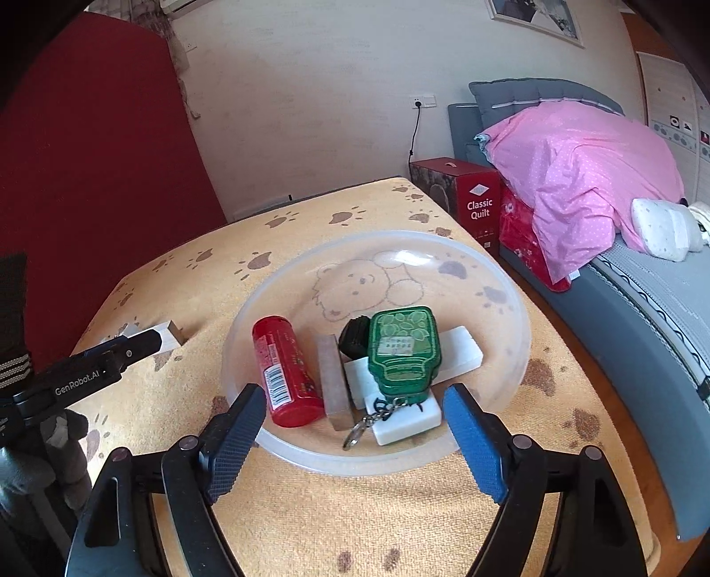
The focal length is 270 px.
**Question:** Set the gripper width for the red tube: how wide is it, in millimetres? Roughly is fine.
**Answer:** 32 millimetres

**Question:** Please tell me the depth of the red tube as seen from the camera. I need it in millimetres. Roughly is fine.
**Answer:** 172 millimetres

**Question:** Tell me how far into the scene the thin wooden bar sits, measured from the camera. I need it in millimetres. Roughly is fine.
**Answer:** 158 millimetres

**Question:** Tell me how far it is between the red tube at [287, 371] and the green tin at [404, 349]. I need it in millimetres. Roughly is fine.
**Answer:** 76 millimetres

